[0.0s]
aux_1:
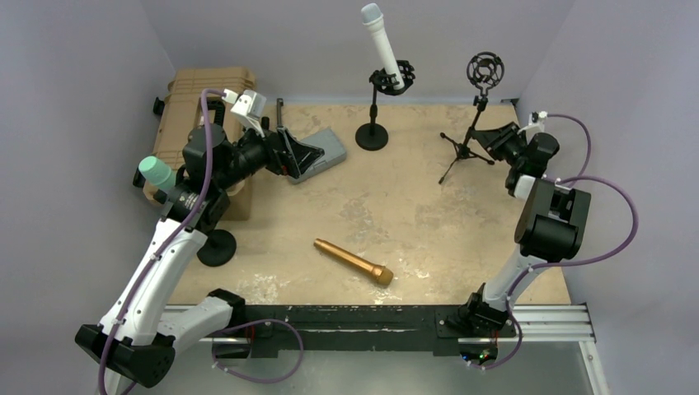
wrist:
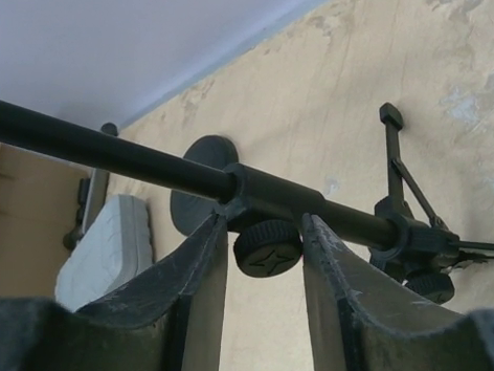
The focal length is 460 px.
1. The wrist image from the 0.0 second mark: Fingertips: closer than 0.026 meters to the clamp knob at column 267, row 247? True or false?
True.
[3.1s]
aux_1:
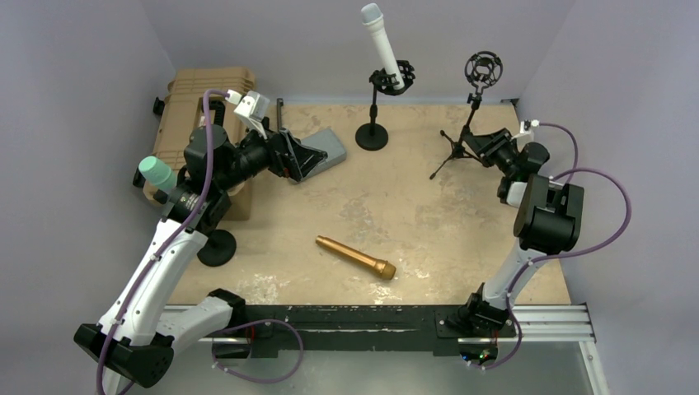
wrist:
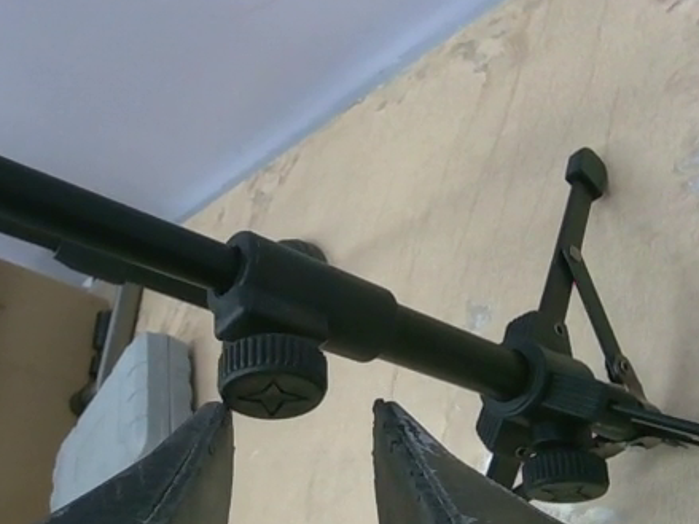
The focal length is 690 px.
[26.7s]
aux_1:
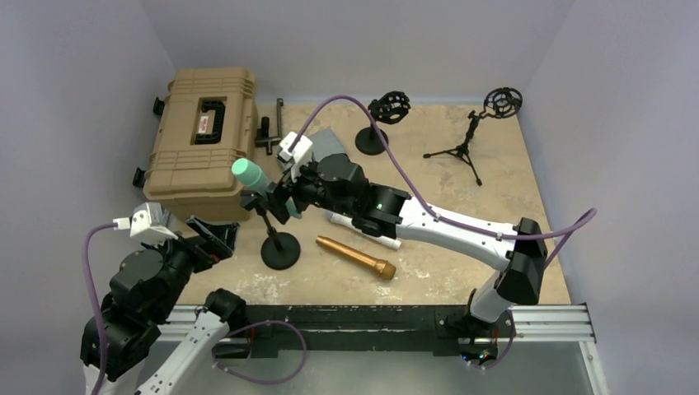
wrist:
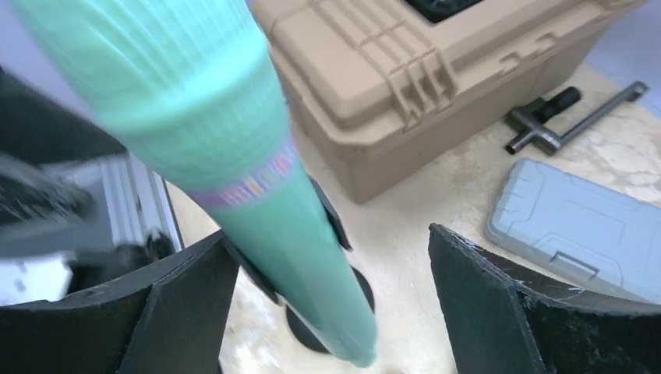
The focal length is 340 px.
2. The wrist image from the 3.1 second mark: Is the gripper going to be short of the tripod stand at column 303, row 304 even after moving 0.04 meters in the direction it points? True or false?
False.
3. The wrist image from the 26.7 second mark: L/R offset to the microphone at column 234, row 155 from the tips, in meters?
Left by 0.023 meters.
